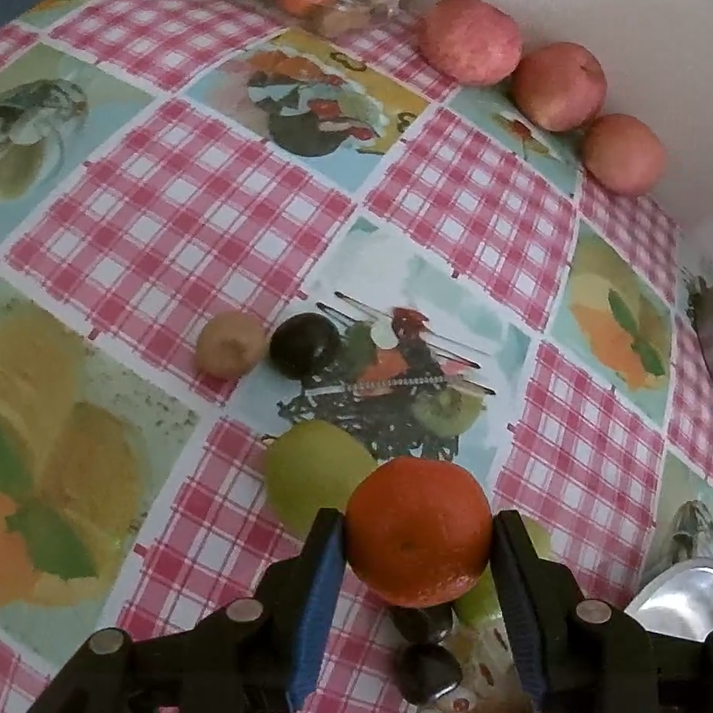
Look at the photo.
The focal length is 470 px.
The horizontal direction the dark plum must move in the image to reach the orange tangerine is right.
the orange tangerine is the destination; in depth from the camera, the dark plum goes closer
Looking at the image, the orange tangerine is positioned relative to the brown kiwi in this vertical direction: down.
Compared with the orange tangerine, the brown kiwi sits to the left in the photo.
the location of the brown kiwi near [229, 343] relative to the green fruit near [312, 470], in camera left/right, up/down, forward/back: 0.034 metres to the left, 0.043 metres up and 0.013 metres forward
The orange tangerine is the target; the vertical direction the dark plum needs to travel in the image is down.
